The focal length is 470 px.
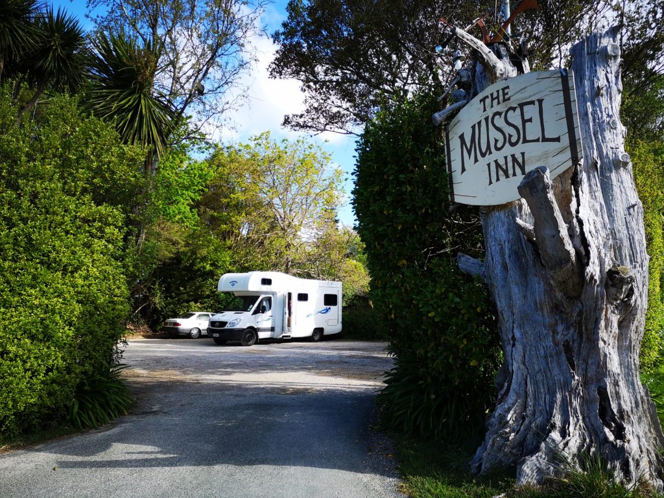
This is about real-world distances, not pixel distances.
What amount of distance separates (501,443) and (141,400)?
5813mm

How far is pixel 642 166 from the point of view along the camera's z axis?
6.83m

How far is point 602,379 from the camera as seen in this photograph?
3852 mm

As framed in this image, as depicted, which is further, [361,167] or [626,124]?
[626,124]

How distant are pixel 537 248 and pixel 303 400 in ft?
16.9

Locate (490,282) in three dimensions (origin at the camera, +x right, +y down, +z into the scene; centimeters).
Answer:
(160, 34, 475)

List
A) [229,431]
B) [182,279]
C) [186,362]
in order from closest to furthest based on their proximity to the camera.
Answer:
[229,431] → [186,362] → [182,279]

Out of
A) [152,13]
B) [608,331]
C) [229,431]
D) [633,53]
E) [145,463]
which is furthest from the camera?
[152,13]

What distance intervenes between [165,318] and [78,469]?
20562mm

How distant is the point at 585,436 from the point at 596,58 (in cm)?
327

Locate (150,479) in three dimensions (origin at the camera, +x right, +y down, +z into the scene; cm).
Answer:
(-171, 217, 442)

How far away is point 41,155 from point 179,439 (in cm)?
392

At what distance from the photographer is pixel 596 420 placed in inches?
150

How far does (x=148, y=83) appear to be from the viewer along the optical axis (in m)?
10.2

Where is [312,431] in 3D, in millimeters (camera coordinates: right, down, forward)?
(-241, 2300, 5926)

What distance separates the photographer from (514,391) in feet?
14.2

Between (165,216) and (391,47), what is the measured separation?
1540 cm

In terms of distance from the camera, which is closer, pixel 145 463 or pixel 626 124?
pixel 145 463

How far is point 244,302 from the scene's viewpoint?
1838cm

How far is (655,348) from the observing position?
20.8 ft

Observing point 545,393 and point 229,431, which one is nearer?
point 545,393

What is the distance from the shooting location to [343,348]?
18.0m

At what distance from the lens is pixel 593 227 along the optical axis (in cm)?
401
